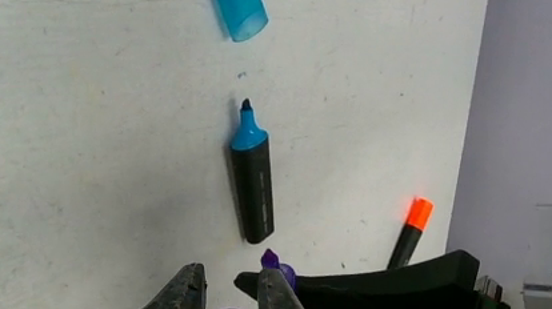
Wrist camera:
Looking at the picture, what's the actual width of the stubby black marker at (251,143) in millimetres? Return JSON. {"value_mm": 23}
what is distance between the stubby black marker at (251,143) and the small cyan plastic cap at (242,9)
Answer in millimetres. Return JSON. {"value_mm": 75}
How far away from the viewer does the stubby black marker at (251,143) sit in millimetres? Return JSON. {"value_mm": 313}
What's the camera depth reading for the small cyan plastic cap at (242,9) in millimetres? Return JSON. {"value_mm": 279}
